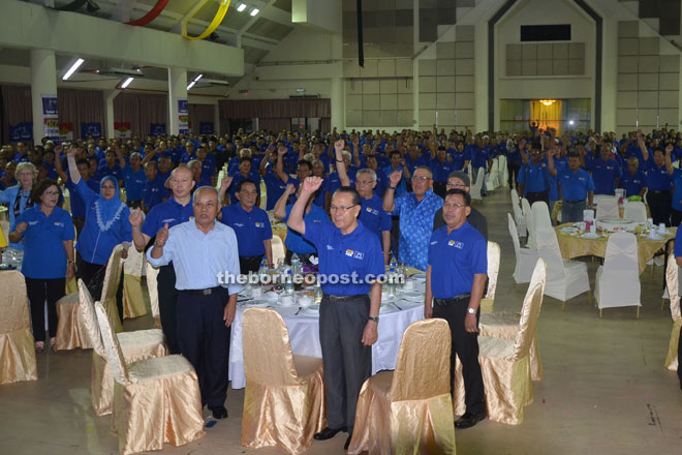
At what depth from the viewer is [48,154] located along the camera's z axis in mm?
11969

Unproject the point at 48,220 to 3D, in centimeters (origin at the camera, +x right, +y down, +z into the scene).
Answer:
(-253, -6, 641)

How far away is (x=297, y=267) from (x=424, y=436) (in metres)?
1.95

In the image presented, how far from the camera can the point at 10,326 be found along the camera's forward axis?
5.89 meters

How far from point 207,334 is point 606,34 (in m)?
27.6

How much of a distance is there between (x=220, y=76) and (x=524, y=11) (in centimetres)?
1342

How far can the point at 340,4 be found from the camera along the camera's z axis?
1245 inches

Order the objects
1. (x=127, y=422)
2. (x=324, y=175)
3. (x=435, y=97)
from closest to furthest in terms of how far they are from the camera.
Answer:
(x=127, y=422), (x=324, y=175), (x=435, y=97)

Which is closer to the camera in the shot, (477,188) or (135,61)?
(477,188)

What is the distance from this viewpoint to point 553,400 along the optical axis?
5.38 m

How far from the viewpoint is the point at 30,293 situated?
654 cm

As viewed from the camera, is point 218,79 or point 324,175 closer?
point 324,175

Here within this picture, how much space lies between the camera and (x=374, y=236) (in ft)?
14.3

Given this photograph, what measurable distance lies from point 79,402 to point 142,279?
4.13 meters

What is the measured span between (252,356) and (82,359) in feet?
8.42

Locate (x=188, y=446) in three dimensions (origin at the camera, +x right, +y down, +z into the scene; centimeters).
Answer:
(-97, 139, 472)

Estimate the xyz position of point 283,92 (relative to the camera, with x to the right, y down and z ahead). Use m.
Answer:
(-2.65, -6.24, 34.34)

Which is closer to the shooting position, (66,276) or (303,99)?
(66,276)

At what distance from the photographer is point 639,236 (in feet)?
27.2

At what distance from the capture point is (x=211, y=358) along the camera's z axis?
5.04 metres

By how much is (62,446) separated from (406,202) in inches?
132

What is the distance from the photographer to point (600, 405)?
207 inches

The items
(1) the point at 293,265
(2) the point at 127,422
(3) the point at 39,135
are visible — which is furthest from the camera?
(3) the point at 39,135
